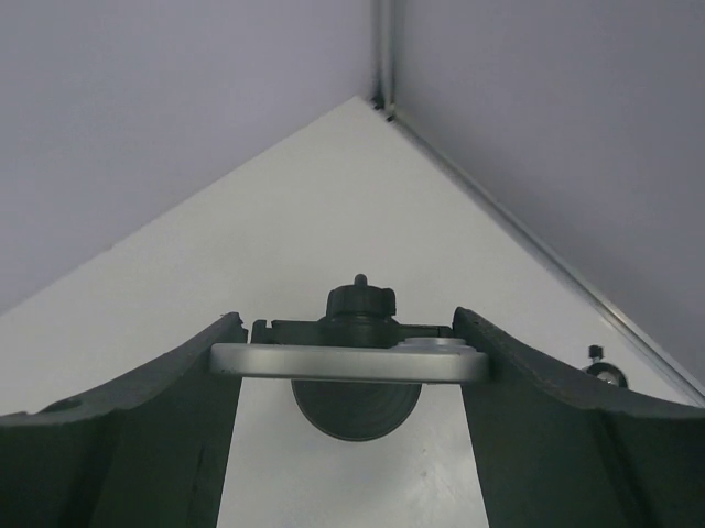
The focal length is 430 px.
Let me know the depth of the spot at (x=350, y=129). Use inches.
around 23.9 in
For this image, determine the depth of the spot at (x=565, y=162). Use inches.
around 17.9 in
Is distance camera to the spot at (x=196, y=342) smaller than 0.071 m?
no
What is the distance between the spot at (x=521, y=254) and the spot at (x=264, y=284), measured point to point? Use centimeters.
around 30.8 cm
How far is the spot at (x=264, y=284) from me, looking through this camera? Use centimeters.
around 51.3 cm
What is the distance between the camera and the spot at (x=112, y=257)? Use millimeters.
around 541 mm
